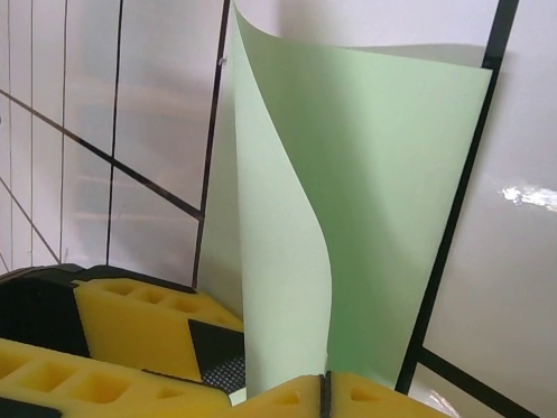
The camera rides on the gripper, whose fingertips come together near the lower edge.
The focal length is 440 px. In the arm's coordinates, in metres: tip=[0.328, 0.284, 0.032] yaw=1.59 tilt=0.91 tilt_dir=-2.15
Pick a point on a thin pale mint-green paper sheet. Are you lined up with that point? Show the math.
Thin pale mint-green paper sheet: at (373, 187)
Going straight down, the gripper lands at: (384, 378)
Error right in the picture ≈ -0.001 m
Error up in the picture ≈ 0.046 m
Picture right, in the arm's axes = (cos(yaw), sin(yaw)) = (cos(1.59), sin(1.59)) = (-0.019, 1.000)
Picture up, in the arm's axes = (-sin(yaw), cos(yaw)) = (-1.000, -0.019)
Move = error right * picture right + error up * picture up = -0.001 * (-0.019, 1.000) + 0.046 * (-1.000, -0.019) = (-0.046, -0.002) m
New position = tip + move = (0.328, 0.284) + (-0.046, -0.002) = (0.282, 0.282) m
Length of the move = sqrt((-0.046)^2 + (-0.002)^2) = 0.046 m
Lined up (within 0.02 m)? 0.046 >= 0.02, so no
